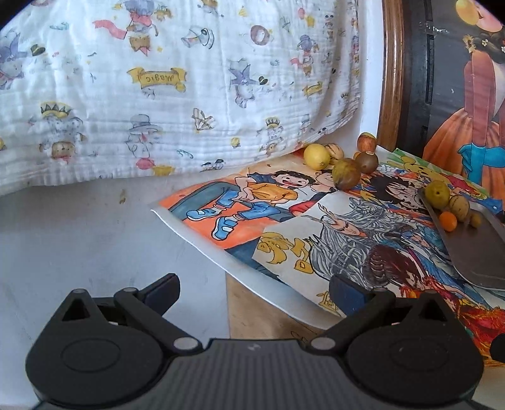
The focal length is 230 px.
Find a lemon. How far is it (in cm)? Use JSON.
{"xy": [316, 157], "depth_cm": 44.3}
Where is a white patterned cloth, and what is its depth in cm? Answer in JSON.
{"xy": [132, 87], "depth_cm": 19.8}
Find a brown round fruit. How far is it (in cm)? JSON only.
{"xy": [367, 160], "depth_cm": 45.5}
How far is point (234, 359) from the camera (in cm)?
5.3
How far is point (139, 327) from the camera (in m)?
0.067
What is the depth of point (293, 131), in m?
0.410
